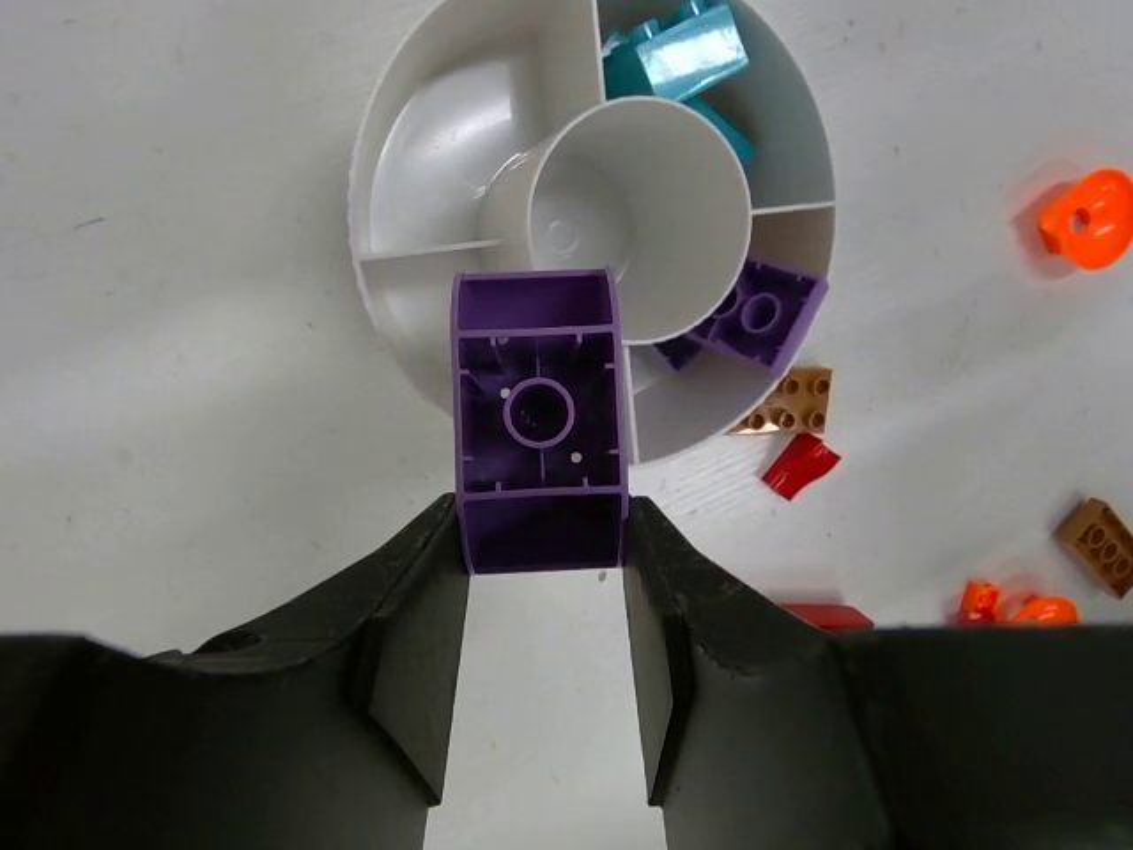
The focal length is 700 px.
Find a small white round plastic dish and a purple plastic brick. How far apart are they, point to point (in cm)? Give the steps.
Small white round plastic dish: pixel (457, 128), depth ≈ 26.0 cm
Purple plastic brick: pixel (537, 335), depth ≈ 13.3 cm
Difference across the image ≈ 10.3 cm
Depth difference = 26.0 − 13.3 = 12.7 cm
Total distance = √(difference across the image² + depth difference²) = √(10.3² + 12.7²) = 16.4 cm
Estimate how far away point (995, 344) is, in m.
0.359
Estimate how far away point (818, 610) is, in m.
0.363
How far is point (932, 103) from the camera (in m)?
0.317
